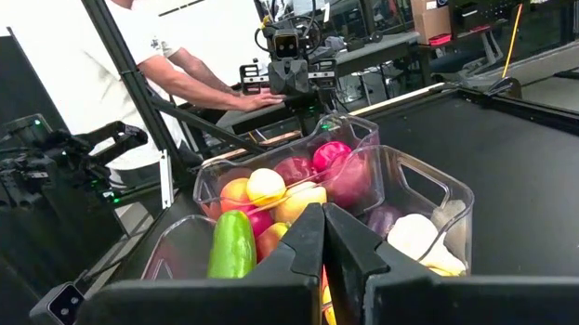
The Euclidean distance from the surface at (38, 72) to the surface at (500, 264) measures 311 centimeters.
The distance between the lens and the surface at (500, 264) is 27 centimeters.
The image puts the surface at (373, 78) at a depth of 301 centimeters.
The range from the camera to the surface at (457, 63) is 300 centimeters.
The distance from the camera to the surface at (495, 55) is 279 centimeters.
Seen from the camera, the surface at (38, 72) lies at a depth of 239 centimeters.
